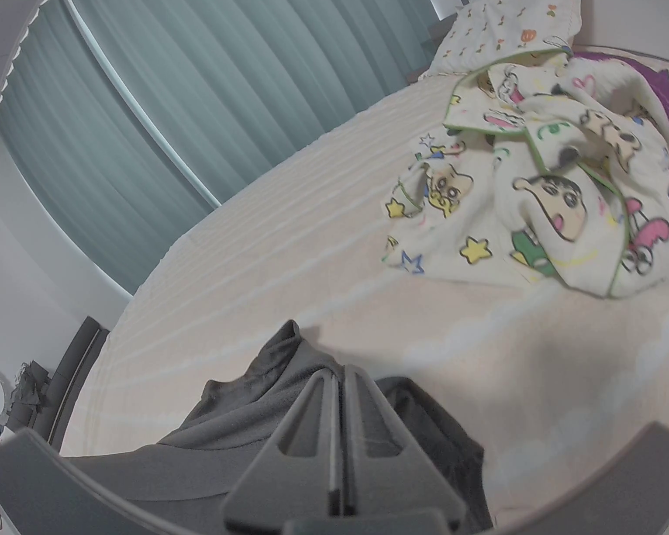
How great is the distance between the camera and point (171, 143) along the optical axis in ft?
3.63

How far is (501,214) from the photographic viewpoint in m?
0.12

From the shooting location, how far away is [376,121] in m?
0.61

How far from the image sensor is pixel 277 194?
0.59 meters

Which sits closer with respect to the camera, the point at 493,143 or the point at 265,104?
the point at 493,143

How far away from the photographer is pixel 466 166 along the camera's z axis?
0.508ft

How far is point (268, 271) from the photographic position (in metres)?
0.31

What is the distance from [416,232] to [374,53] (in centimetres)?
139.7

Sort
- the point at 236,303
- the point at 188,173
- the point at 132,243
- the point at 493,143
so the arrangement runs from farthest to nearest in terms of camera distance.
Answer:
1. the point at 132,243
2. the point at 188,173
3. the point at 236,303
4. the point at 493,143

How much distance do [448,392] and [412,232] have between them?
11.9 centimetres

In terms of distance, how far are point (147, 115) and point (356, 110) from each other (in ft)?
4.30

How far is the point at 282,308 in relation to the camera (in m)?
0.24

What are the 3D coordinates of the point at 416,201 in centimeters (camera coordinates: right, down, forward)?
(7.1, -5.7, 18.5)

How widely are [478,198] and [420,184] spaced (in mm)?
49

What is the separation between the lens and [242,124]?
112.1 centimetres

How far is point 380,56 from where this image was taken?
3.114 ft

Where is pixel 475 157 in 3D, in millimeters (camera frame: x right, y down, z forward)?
(112, -85, 148)

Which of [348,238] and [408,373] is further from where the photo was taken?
[348,238]

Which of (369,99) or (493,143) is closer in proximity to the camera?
(493,143)

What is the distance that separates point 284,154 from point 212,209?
2.102ft

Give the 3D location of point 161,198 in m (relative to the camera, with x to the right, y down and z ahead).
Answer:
(-1.233, -0.473, 1.322)

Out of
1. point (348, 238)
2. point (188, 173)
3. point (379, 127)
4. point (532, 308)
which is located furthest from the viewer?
point (188, 173)

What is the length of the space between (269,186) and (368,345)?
2.395 feet
